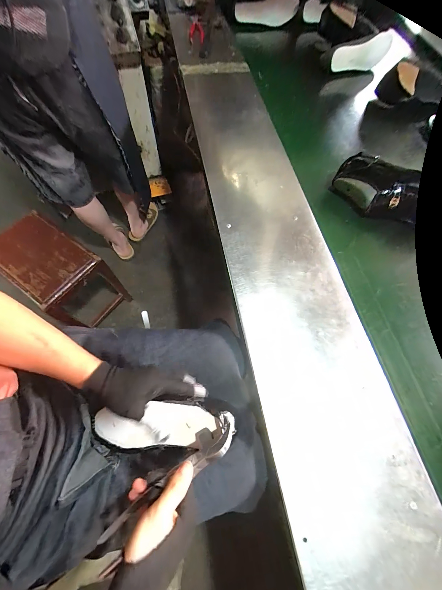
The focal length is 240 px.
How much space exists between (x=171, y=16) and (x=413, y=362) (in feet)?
5.397

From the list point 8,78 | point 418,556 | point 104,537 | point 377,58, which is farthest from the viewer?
point 377,58

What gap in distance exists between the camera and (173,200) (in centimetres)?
143.2

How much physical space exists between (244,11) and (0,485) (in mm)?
1627

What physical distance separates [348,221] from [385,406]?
43.6cm

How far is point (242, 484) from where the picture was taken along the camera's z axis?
0.354m

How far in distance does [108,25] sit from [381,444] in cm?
144.2

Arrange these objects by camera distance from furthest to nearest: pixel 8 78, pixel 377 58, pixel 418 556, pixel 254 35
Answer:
pixel 254 35, pixel 377 58, pixel 8 78, pixel 418 556

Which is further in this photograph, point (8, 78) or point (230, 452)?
point (8, 78)

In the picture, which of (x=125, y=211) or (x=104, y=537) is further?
(x=125, y=211)

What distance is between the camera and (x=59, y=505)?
32.9 centimetres

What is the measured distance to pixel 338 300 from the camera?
46.2 cm

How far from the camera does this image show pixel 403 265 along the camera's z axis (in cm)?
55.9

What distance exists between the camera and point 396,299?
0.524 meters

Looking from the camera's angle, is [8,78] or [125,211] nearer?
[8,78]

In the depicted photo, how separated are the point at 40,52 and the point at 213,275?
0.978 m

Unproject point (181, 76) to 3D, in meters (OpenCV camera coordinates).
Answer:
(-0.146, -0.802, 0.867)

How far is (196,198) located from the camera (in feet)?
4.766

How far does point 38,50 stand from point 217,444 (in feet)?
2.631

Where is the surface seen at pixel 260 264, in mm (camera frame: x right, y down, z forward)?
(83, -63, 493)

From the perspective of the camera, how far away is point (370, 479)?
351 millimetres

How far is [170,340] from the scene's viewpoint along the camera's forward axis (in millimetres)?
444

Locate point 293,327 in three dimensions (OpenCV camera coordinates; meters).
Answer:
(0.135, 0.060, 0.439)
